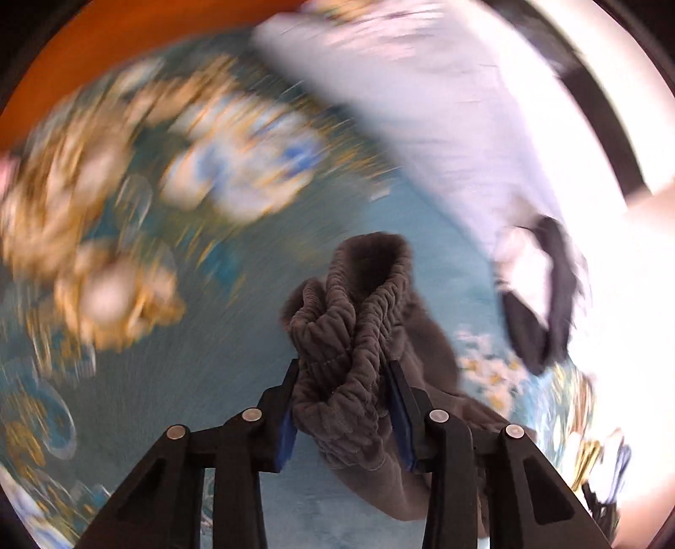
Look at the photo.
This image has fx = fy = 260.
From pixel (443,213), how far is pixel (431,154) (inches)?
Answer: 4.3
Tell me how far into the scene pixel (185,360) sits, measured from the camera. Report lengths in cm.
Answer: 18.3
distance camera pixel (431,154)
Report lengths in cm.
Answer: 36.4
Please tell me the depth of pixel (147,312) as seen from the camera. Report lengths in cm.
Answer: 17.9
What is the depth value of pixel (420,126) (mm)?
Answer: 337
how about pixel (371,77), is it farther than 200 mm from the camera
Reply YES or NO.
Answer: YES
